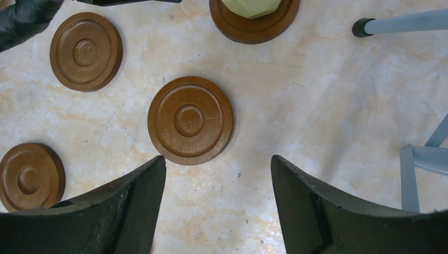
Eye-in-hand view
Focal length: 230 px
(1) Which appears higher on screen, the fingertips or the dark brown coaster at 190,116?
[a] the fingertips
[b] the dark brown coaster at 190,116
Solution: [b] the dark brown coaster at 190,116
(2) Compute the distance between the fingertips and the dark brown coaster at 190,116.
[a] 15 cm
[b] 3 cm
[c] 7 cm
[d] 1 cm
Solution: [a] 15 cm
